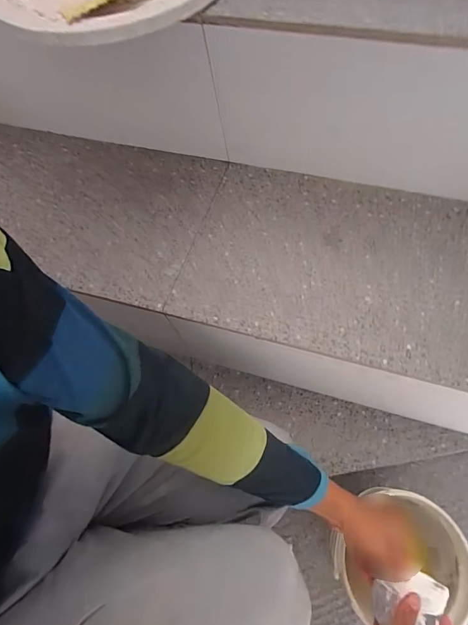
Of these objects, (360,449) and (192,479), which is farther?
(360,449)

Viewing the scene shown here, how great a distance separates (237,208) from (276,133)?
0.136m

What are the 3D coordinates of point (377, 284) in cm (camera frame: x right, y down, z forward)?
(18.9, -3.6, 46.8)

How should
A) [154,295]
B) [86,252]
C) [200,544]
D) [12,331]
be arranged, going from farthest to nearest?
1. [86,252]
2. [154,295]
3. [200,544]
4. [12,331]

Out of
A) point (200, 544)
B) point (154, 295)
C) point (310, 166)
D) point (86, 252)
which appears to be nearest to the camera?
point (200, 544)

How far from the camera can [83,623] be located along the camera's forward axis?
34.5cm

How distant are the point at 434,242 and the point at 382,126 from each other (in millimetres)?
190

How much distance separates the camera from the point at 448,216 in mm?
490

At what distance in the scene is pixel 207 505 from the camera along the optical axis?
45.0 centimetres

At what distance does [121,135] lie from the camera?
0.666m

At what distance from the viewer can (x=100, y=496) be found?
442 millimetres

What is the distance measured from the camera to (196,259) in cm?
53.1

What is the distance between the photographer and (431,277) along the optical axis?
0.460m

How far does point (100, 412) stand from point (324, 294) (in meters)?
0.297

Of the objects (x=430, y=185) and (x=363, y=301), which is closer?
(x=363, y=301)

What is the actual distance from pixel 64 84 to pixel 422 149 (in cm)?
57.0

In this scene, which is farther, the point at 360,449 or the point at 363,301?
the point at 360,449

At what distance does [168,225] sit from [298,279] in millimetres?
216

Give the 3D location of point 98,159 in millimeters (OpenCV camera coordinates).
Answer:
(-228, -261, 653)

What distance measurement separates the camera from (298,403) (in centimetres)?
60.4

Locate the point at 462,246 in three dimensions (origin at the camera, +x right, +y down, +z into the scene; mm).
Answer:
(309, -89, 472)

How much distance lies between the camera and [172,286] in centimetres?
51.5

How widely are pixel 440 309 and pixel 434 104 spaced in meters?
0.275
